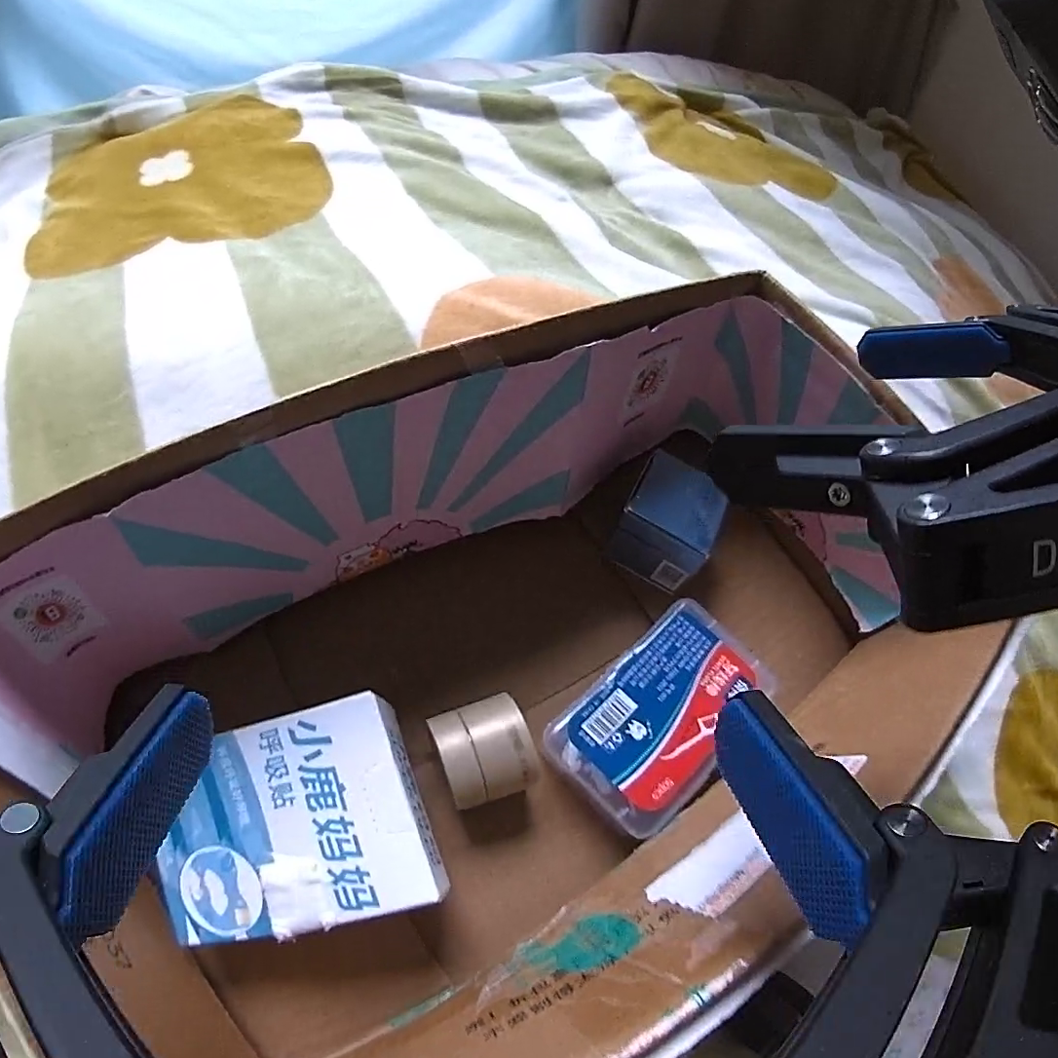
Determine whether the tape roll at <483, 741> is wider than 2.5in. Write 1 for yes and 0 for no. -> 0
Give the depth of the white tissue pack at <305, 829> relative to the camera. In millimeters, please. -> approximately 151mm
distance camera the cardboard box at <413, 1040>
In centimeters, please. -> approximately 12cm
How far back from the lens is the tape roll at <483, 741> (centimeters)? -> approximately 18cm
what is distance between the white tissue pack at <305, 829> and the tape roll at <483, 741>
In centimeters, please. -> approximately 6cm
